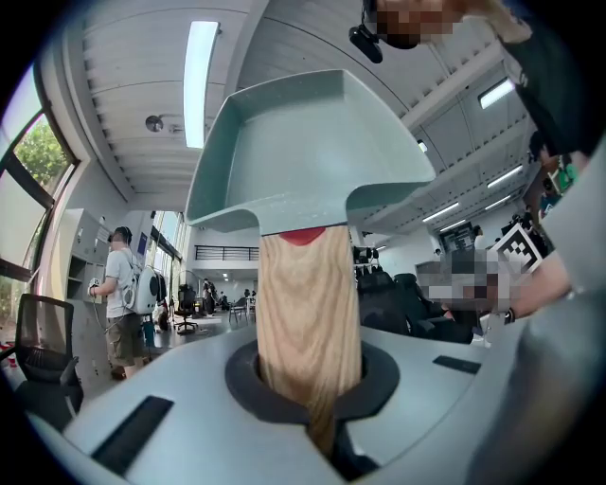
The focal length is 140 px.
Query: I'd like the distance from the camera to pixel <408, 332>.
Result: 986 mm.
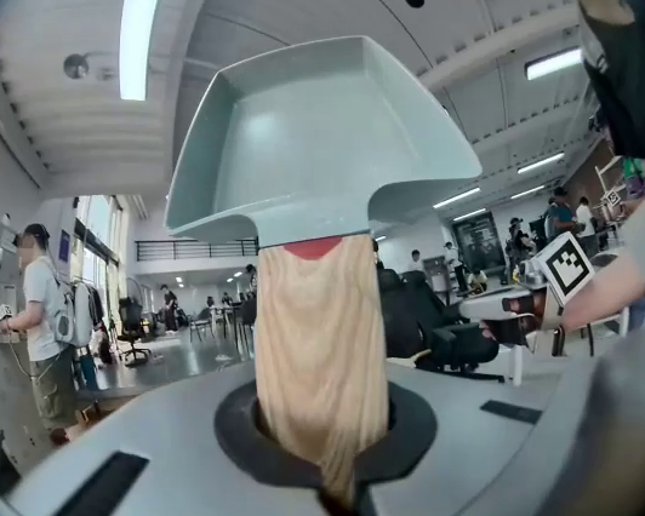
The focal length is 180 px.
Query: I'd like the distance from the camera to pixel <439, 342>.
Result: 899 mm.
